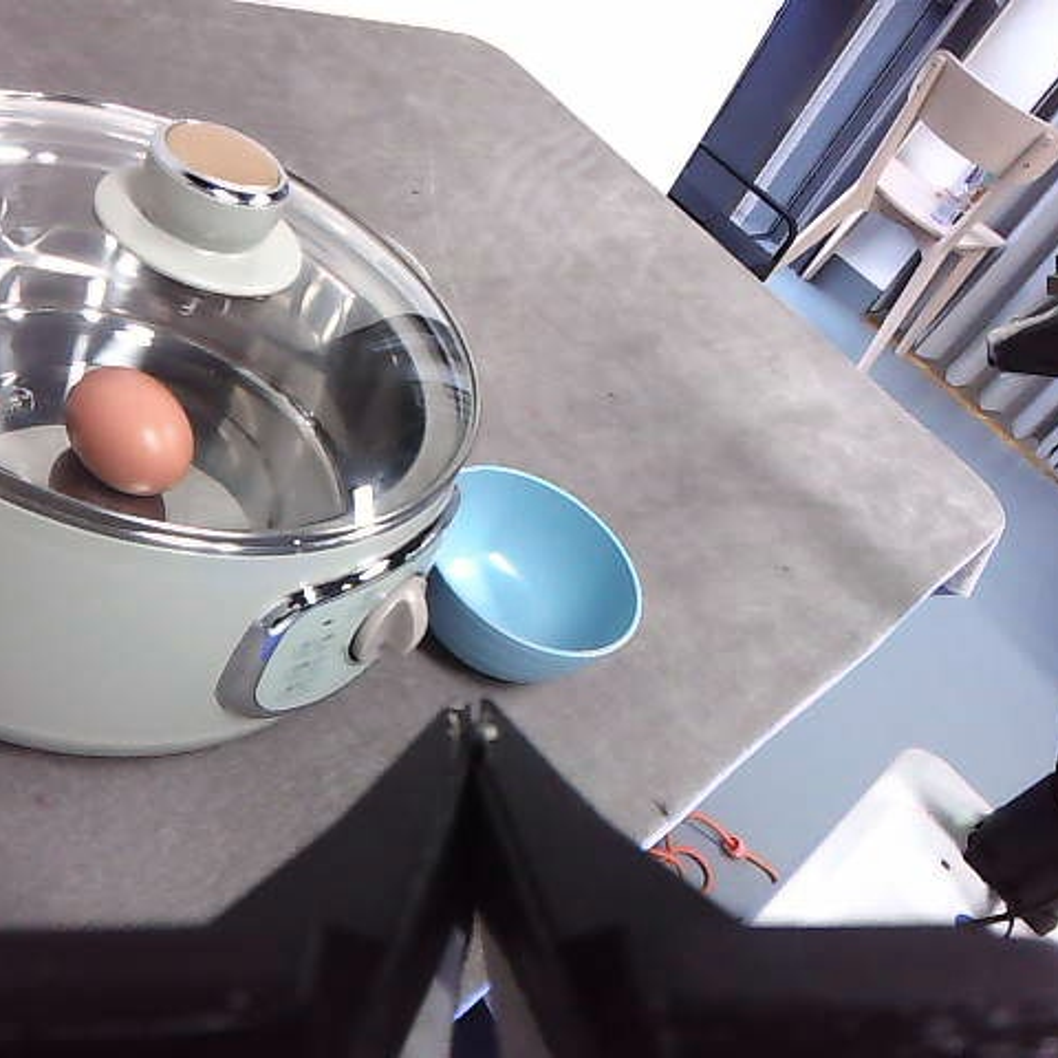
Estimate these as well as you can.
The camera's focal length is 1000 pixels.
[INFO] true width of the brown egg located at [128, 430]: 5.3 cm
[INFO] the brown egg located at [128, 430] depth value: 38.2 cm
